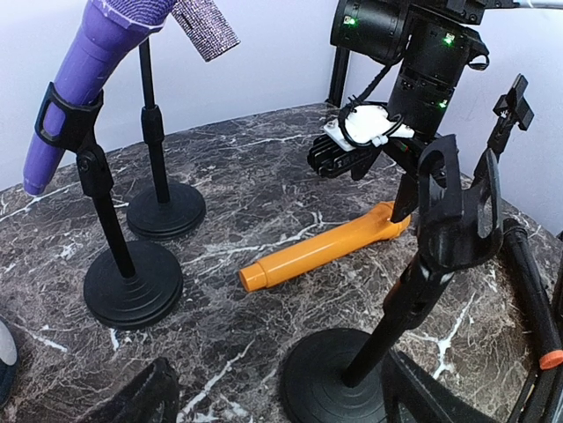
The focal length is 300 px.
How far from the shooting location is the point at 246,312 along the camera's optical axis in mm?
286

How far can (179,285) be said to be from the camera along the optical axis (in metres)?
0.289

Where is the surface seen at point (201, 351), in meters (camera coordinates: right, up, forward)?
(-0.065, -0.125, 0.249)

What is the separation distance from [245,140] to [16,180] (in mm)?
476

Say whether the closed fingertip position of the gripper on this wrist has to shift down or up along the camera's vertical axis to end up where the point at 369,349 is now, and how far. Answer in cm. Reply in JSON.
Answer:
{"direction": "down", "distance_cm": 3.3}

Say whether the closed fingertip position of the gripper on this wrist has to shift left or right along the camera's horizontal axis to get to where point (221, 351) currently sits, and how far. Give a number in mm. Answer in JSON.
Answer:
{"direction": "left", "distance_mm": 50}

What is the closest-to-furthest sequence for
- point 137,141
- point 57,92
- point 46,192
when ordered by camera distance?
point 57,92 → point 46,192 → point 137,141

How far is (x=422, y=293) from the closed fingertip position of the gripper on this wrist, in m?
0.074

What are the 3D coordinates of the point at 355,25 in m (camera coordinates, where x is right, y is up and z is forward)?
(0.068, 0.156, 0.212)

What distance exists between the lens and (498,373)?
22.7cm

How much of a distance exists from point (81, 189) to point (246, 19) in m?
0.486

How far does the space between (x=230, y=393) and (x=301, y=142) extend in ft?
1.568

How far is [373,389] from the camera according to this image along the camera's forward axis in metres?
0.214

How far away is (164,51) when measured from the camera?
1.671 ft

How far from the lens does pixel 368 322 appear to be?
0.283 metres

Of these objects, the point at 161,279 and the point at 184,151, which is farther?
the point at 184,151

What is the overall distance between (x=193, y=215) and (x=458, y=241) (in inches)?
12.36

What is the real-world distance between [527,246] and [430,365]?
25.1 centimetres

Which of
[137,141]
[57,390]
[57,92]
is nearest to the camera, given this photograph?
[57,92]

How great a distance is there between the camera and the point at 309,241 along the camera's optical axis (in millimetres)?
329

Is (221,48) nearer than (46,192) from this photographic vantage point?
Yes

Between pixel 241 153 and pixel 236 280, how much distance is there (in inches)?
11.09

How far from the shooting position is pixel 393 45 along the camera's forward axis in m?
0.214

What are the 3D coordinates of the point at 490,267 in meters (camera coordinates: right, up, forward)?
(0.308, -0.077, 0.349)

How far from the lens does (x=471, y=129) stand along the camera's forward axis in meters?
0.579

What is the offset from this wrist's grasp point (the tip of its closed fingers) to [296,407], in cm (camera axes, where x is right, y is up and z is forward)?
(1.5, -9.9, 11.2)
